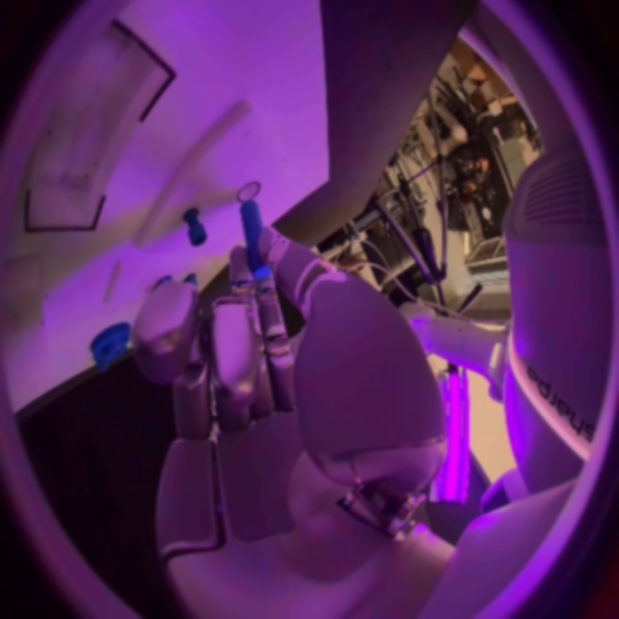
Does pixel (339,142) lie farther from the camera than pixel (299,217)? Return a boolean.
False
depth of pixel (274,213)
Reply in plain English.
Looks like 20.8 cm.
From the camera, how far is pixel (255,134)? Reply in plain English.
It's roughly 8.9 cm from the lens.
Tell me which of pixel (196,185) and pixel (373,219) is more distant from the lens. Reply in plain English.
That would be pixel (373,219).
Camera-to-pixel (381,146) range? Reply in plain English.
Roughly 19.9 cm from the viewpoint.
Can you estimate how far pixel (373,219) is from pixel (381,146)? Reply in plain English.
I'd say 117.1 cm.
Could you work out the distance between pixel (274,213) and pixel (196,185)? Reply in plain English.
They're about 12.6 cm apart.
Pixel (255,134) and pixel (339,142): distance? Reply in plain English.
Around 10.6 cm.
